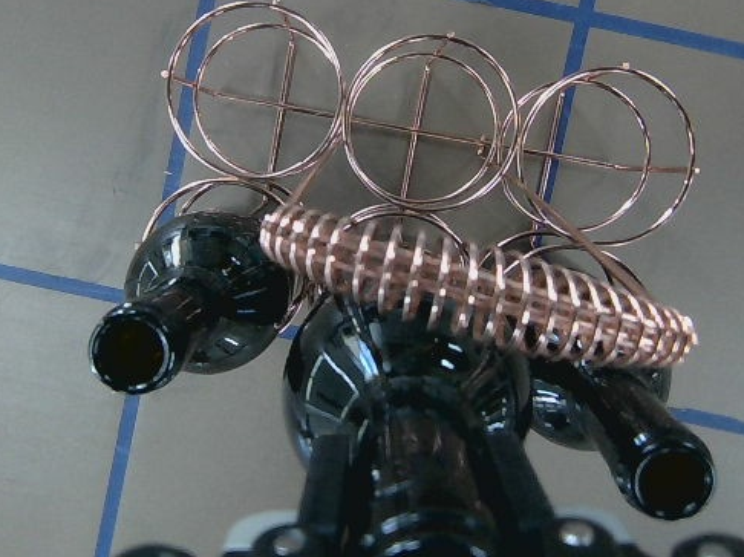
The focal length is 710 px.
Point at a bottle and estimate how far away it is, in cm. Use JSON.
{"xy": [207, 303], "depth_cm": 25.5}
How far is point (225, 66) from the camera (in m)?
0.457
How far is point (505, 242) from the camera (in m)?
0.454
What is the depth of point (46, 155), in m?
0.464
